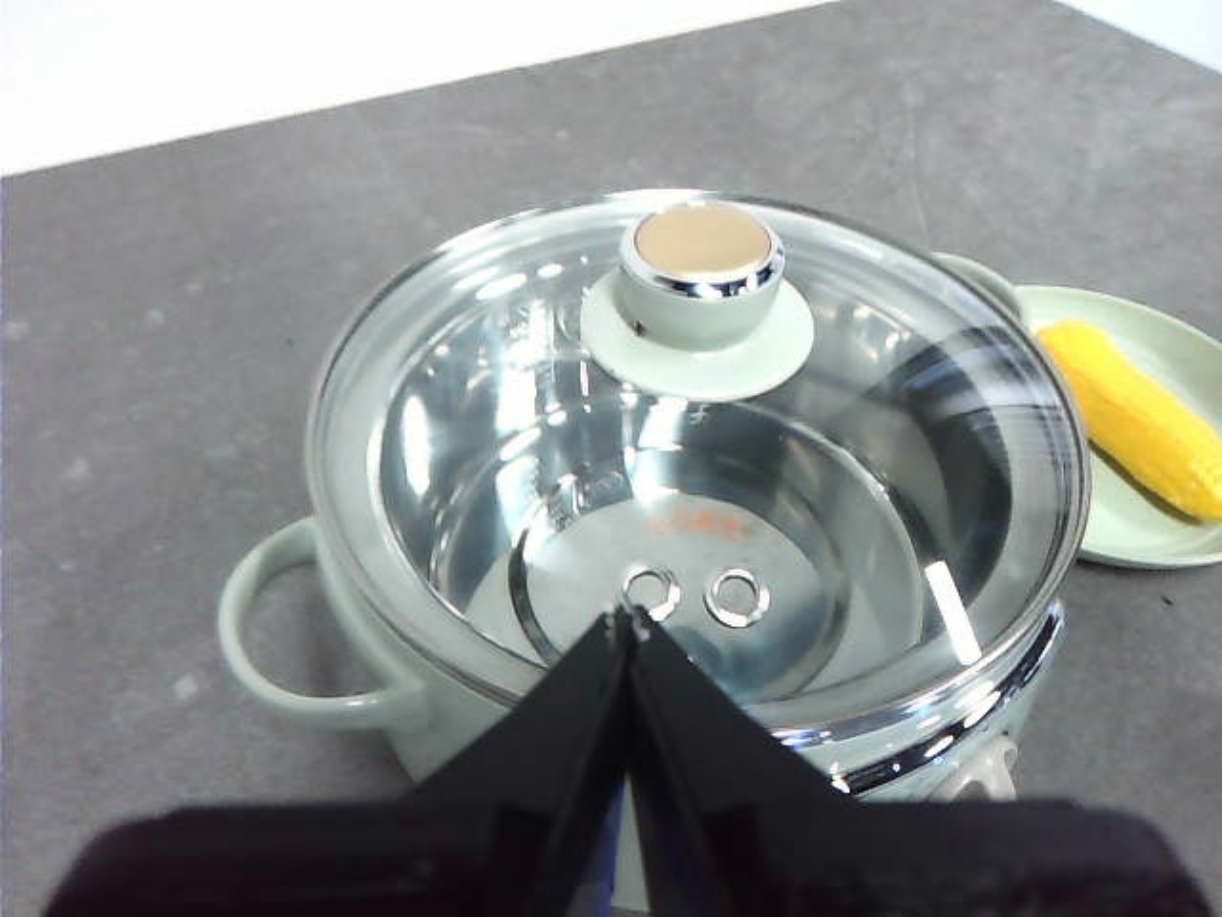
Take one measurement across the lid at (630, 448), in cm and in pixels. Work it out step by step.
Actual size ≈ 22.8 cm
Edge pixels: (312, 419), (1086, 490)
Size in pixels = √((1086 - 312)² + (490 - 419)²) = 777 px
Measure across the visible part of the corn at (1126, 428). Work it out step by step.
Actual size ≈ 4.3 cm
Edge pixels: (1106, 452), (1161, 388)
Size in pixels = √((1161 - 1106)² + (452 - 388)²) = 84 px
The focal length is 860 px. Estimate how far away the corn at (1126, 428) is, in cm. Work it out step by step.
Depth = focal length · actual size / size in pixels = 860 · 4.3 / 84 = 44.0 cm
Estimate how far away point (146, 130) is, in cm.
65.4
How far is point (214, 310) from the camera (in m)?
0.527
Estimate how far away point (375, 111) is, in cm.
69.9
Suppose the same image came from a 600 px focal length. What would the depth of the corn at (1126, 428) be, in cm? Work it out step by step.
Depth = focal length · actual size / size in pixels = 600 · 4.3 / 84 = 30.7 cm
